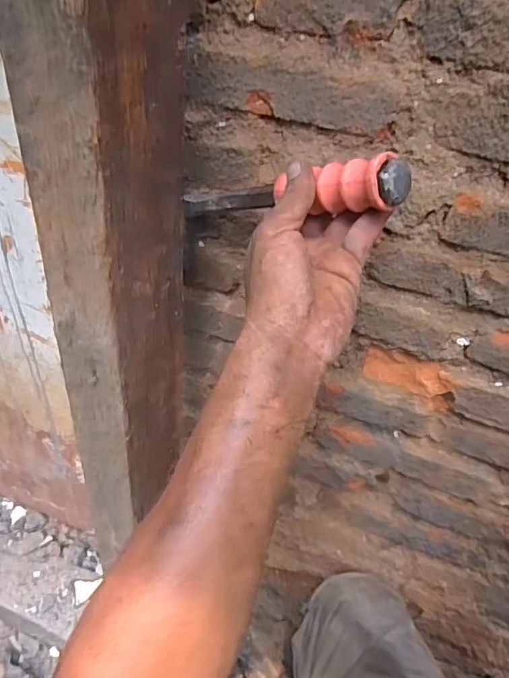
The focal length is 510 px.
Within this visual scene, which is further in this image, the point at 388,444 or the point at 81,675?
the point at 388,444

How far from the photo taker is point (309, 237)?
1.184 feet

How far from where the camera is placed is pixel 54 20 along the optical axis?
229 millimetres

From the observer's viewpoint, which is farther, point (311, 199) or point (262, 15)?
point (262, 15)

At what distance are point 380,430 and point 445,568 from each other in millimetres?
238

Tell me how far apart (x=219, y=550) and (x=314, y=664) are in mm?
406

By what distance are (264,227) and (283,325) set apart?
6.6 cm

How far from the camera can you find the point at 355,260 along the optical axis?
0.329 m

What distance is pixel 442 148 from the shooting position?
37.2 centimetres

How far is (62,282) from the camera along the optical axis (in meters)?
0.327

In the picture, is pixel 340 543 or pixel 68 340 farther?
pixel 340 543

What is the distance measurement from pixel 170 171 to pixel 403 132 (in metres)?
0.178

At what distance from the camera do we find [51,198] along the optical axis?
0.953ft

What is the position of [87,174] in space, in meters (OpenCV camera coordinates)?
(-0.089, -0.088, 0.271)

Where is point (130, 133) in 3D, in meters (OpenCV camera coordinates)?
(-0.069, -0.114, 0.281)

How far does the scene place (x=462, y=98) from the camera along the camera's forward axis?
351 millimetres

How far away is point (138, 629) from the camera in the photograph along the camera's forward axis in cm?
25.0

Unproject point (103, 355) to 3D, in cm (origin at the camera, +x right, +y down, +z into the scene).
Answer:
(-10.5, 1.2, 35.4)

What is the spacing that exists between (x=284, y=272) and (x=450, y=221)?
18.2 centimetres

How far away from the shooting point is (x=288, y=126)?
0.409 meters

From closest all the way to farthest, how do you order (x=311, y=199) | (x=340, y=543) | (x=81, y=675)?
(x=81, y=675)
(x=311, y=199)
(x=340, y=543)

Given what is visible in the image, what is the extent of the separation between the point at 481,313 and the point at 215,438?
0.917ft

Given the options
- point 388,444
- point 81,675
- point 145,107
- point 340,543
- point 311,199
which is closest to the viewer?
point 81,675
